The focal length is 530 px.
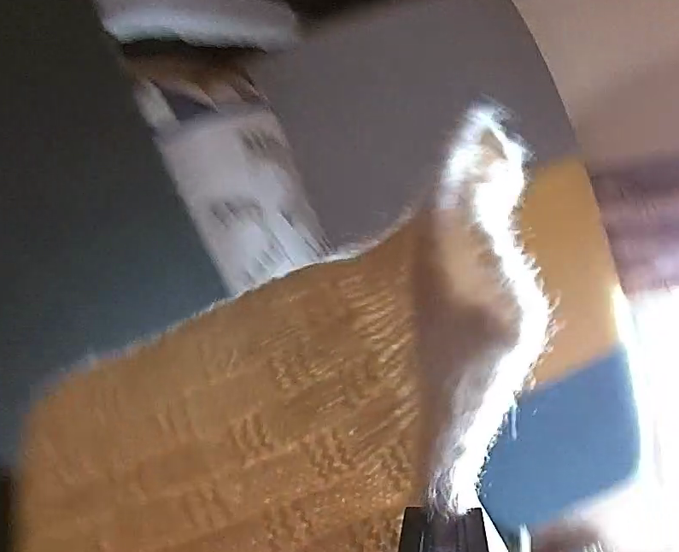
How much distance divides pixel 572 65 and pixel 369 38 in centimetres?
40.8

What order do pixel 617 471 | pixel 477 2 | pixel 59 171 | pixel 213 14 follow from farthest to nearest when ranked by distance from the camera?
pixel 617 471, pixel 477 2, pixel 213 14, pixel 59 171

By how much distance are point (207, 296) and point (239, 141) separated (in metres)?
0.322

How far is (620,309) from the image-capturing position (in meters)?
0.906

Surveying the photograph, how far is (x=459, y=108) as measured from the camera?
2.698 ft

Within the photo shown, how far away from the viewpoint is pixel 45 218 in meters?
0.268

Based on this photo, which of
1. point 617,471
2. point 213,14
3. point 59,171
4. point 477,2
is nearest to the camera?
point 59,171

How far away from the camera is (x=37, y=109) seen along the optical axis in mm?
279

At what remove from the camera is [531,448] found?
38.24 inches

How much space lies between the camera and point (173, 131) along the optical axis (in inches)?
22.59

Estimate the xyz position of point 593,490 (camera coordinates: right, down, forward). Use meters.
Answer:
(0.566, 0.475, 1.014)

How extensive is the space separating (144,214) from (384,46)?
0.590 m

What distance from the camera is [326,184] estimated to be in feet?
2.817

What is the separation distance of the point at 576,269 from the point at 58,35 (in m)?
0.856

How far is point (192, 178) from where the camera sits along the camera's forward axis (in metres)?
0.583

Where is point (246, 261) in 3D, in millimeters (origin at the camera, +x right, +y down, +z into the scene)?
(-110, -19, 616)

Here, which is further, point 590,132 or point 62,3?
point 590,132

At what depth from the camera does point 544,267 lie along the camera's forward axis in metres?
0.875

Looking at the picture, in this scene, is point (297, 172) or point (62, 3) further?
point (297, 172)

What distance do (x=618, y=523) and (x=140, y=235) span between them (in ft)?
5.315

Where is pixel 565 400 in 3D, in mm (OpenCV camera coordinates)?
(441, 237, 943)

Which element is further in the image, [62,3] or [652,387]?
[652,387]

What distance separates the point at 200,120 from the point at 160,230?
28.9 centimetres
